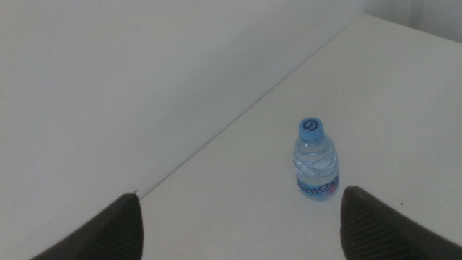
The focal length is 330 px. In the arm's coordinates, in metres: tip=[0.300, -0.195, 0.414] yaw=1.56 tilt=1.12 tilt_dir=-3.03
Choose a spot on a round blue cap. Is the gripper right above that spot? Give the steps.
Round blue cap: at (310, 127)
Spot straight below the gripper: below the image
Error right in the image ≈ 0.045 m
Error up in the image ≈ 0.223 m
Image right, in the arm's axes = (cos(yaw), sin(yaw)) = (cos(1.56), sin(1.56)) = (0.011, 1.000)
Image up, in the arm's axes = (-sin(yaw), cos(yaw)) = (-1.000, 0.011)
Move = error right × image right + error up × image up = 0.045 × (0.011, 1.000) + 0.223 × (-1.000, 0.011) = (-0.223, 0.047) m
New position = tip + move = (0.300, -0.195) + (-0.223, 0.047) = (0.077, -0.148) m
Length of the move = √((-0.223)² + 0.047²) = 0.228 m
Lined up (within 0.02 m)? 0.228 ≥ 0.02, so no
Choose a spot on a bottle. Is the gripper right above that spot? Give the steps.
Bottle: at (315, 154)
Spot straight below the gripper: below the image
Error right in the image ≈ 0.044 m
Error up in the image ≈ 0.204 m
Image right, in the arm's axes = (cos(yaw), sin(yaw)) = (cos(1.56), sin(1.56)) = (0.011, 1.000)
Image up, in the arm's axes = (-sin(yaw), cos(yaw)) = (-1.000, 0.011)
Move = error right × image right + error up × image up = 0.044 × (0.011, 1.000) + 0.204 × (-1.000, 0.011) = (-0.204, 0.046) m
New position = tip + move = (0.300, -0.195) + (-0.204, 0.046) = (0.096, -0.149) m
Length of the move = √((-0.204)² + 0.046²) = 0.209 m
Lined up (within 0.02 m)? 0.209 ≥ 0.02, so no
